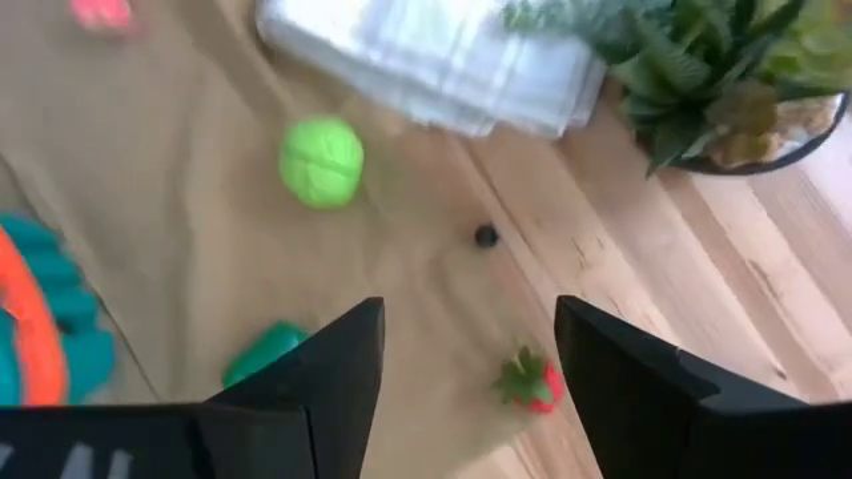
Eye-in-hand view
- fingertip distance (the strawberry at (x=530, y=385)): 0.154 m
- the green ball at (x=321, y=159) lateral offset from jaws: 0.072 m left
- hand lateral shift for the potted succulent: 0.107 m right
- Tool tip up/down in camera frame to the green ball at (x=321, y=159): up
